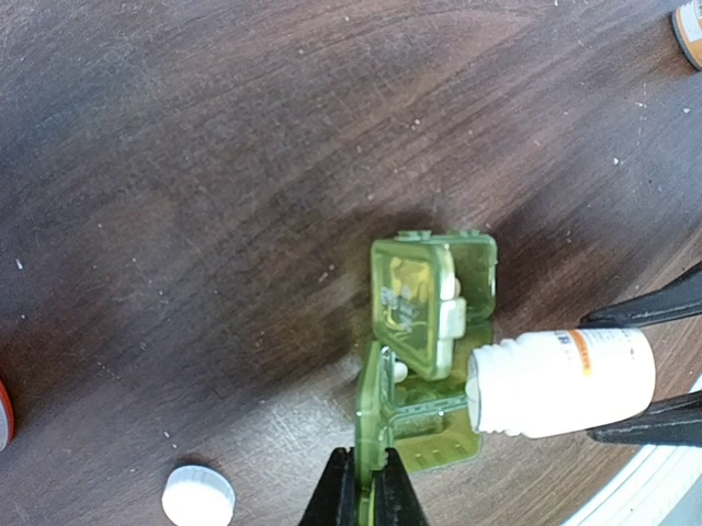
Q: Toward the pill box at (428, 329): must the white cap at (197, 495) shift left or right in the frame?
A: right
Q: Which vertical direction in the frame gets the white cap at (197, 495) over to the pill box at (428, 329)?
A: up
